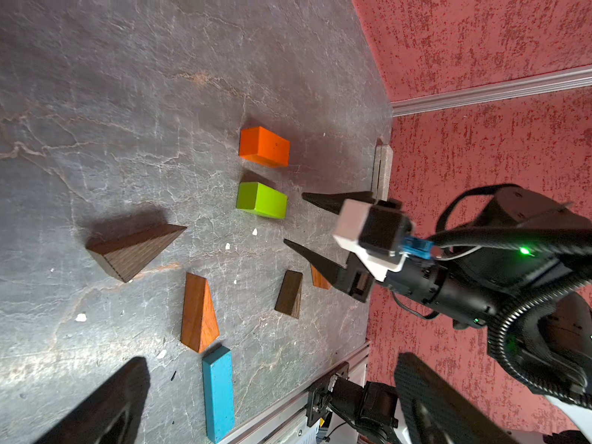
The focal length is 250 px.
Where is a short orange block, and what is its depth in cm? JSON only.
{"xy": [264, 147], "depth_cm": 28.2}
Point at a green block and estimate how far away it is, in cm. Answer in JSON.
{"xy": [261, 201], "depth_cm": 28.5}
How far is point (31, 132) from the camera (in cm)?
15.2
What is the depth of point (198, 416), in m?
0.274
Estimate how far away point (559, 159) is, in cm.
63.3
